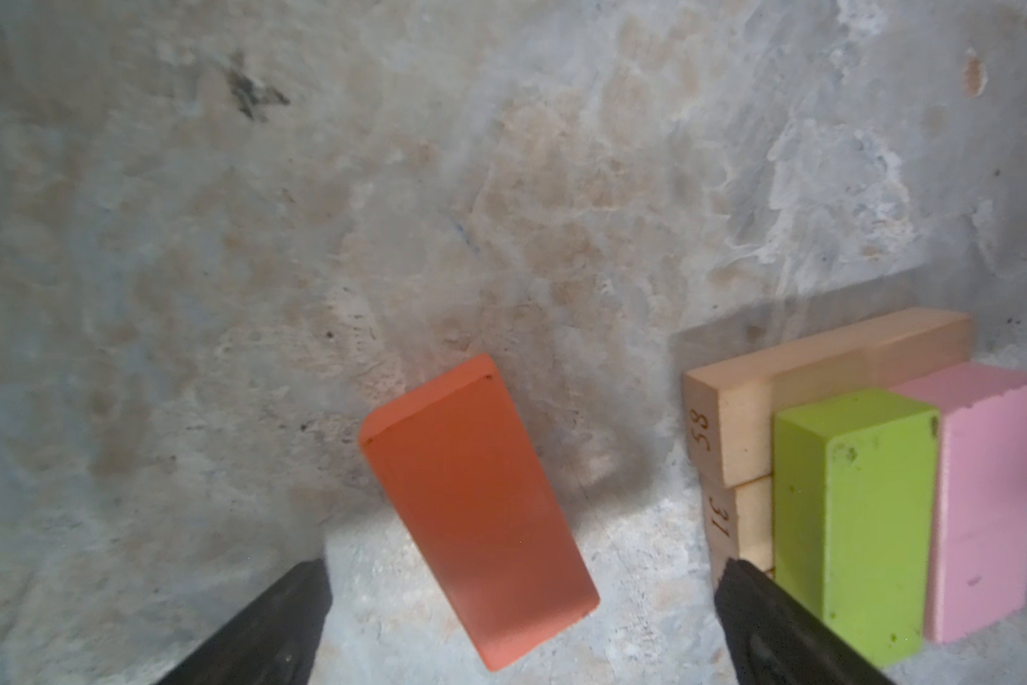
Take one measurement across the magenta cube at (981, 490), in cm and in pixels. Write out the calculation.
Actual size ≈ 6.4 cm
Edges: (964, 363), (999, 619)
Apparent size = √((999 - 964)² + (619 - 363)²) = 258 px
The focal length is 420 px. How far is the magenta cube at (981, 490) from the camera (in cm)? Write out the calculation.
Distance = focal length · actual size / apparent size = 420 · 6.4 / 258 = 10.4 cm
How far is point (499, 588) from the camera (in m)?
0.09
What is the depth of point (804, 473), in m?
0.09
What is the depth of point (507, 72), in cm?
8.7
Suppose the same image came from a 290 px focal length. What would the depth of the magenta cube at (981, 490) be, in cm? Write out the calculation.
Distance = focal length · actual size / apparent size = 290 · 6.4 / 258 = 7.2 cm
